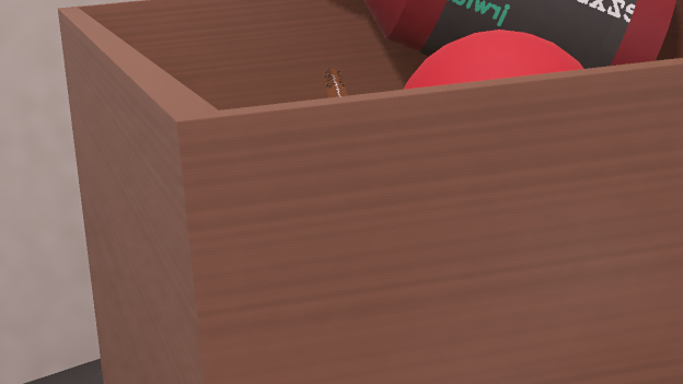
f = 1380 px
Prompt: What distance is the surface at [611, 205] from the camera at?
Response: about 228 millimetres

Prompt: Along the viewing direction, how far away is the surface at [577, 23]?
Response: about 525 millimetres

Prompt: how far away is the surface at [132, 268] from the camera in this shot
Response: about 337 millimetres

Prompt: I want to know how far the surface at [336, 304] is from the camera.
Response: about 219 millimetres

